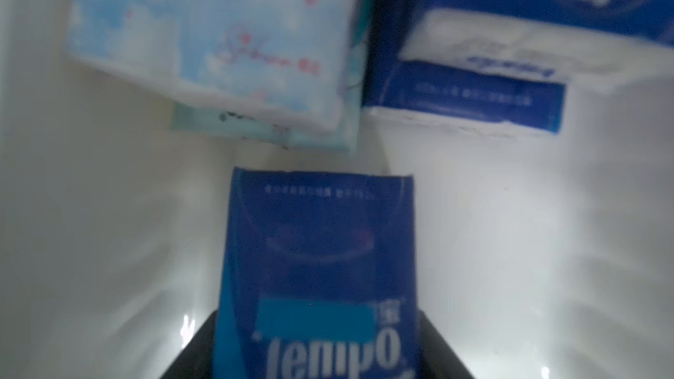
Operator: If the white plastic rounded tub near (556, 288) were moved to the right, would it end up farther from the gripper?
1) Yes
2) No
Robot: 1
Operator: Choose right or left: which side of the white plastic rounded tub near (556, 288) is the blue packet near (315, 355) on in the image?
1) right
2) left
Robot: 2
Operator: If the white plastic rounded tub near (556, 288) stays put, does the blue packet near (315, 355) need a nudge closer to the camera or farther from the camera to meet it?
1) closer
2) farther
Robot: 2
